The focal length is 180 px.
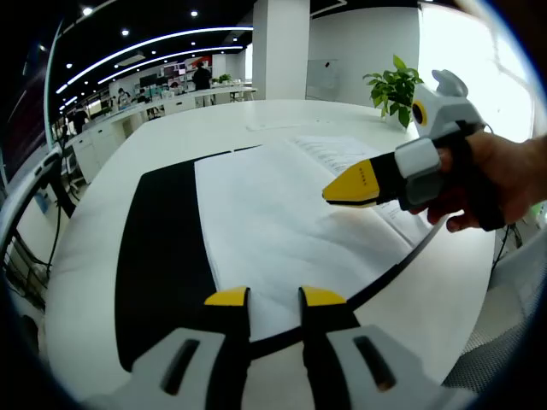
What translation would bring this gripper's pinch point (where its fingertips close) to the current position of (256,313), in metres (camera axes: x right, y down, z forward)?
(-0.017, 0.020, -0.002)

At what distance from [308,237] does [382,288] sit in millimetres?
87

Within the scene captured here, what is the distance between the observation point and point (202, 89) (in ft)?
11.13

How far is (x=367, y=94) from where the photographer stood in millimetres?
2063

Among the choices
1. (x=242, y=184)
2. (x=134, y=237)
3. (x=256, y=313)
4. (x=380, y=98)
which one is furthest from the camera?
(x=380, y=98)

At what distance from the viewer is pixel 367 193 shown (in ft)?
0.41

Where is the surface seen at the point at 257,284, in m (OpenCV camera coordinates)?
(-0.014, 0.063, 0.132)

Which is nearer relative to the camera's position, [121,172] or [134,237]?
[134,237]

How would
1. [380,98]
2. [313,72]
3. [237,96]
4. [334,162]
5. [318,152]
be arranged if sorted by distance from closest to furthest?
[334,162], [318,152], [380,98], [313,72], [237,96]

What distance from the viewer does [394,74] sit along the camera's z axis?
51.2 centimetres

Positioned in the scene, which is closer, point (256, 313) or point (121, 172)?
point (256, 313)

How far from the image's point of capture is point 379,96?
63.3 cm

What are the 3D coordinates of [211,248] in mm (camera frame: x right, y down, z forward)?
(-60, 41, 158)

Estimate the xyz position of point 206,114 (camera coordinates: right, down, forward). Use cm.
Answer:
(-29.1, -38.5, 65.2)

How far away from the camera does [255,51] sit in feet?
7.08

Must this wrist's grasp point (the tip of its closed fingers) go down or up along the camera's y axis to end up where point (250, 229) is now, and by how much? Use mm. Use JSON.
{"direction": "up", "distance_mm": 34}

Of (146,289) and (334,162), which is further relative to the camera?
(334,162)

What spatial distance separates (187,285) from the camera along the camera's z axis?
128mm

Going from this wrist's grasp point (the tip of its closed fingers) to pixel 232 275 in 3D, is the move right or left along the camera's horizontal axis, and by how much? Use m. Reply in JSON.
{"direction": "left", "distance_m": 0.038}

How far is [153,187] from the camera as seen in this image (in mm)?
239

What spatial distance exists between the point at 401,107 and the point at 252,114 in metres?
0.64

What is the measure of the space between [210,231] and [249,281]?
6.9 cm

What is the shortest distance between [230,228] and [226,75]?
18.879 ft

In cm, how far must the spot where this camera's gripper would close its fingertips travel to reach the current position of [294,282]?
2.1

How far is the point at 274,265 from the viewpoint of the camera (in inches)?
5.74

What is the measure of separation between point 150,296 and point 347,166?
1.017ft

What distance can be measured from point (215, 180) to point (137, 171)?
0.21 metres
